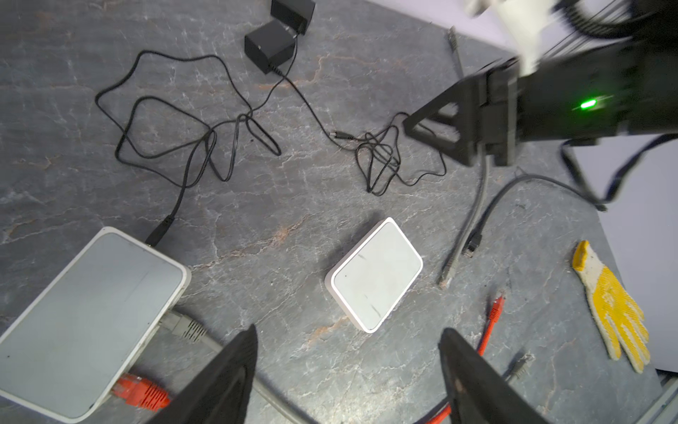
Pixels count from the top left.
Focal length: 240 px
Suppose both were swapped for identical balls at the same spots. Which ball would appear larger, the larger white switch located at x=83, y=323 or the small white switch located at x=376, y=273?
The larger white switch

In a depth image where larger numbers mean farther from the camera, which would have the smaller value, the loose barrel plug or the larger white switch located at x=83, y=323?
The larger white switch

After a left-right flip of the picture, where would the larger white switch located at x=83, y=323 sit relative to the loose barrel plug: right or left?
Right

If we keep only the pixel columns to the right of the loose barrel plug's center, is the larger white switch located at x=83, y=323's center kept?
No

